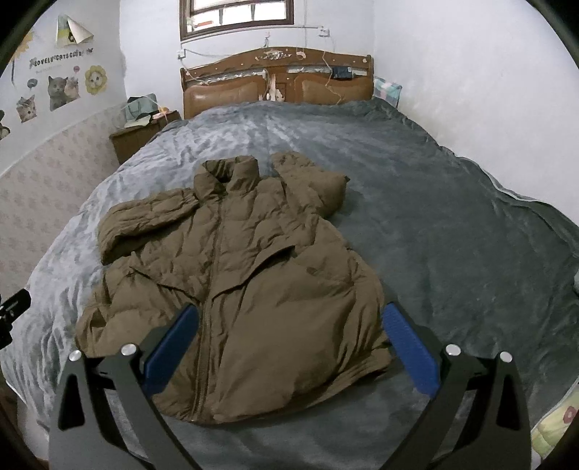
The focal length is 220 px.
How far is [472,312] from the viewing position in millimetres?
297

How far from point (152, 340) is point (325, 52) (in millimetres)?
2293

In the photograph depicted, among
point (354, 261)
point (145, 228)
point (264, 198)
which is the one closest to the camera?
point (354, 261)

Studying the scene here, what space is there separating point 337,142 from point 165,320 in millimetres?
979

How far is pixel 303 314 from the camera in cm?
24.8

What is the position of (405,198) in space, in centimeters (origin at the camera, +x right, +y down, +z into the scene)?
(34.2, -11.7, 59.2)

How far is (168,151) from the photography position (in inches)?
39.30

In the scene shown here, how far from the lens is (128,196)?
0.65 metres

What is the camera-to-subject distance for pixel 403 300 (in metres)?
0.34

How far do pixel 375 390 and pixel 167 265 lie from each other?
413 mm

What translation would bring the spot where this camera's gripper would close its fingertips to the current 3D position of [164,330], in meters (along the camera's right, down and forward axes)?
(-0.056, 0.004, -0.049)

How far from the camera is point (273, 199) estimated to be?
0.55m

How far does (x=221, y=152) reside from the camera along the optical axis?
91.2 centimetres

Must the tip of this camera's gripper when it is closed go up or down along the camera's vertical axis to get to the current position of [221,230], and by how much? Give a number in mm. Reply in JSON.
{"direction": "up", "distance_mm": 52}

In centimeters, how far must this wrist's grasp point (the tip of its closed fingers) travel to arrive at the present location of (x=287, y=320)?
12.7

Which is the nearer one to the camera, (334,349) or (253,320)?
(334,349)

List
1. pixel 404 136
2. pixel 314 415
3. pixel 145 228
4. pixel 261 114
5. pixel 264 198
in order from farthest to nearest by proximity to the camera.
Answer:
pixel 261 114 → pixel 404 136 → pixel 264 198 → pixel 145 228 → pixel 314 415

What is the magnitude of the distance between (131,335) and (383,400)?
0.35 metres

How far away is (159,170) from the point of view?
795 mm

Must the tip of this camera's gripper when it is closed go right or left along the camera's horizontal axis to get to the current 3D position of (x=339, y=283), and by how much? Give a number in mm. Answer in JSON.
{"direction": "right", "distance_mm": 65}

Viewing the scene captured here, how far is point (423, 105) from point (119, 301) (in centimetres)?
171.4

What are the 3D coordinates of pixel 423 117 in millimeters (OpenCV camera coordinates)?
(880, -798, 1124)

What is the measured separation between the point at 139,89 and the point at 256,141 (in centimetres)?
184.1

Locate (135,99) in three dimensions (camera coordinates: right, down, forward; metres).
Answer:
(-1.530, -1.376, 1.490)

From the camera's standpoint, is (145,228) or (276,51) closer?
(145,228)

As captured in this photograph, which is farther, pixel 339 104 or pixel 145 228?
pixel 339 104

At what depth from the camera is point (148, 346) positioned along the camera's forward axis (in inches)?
2.68
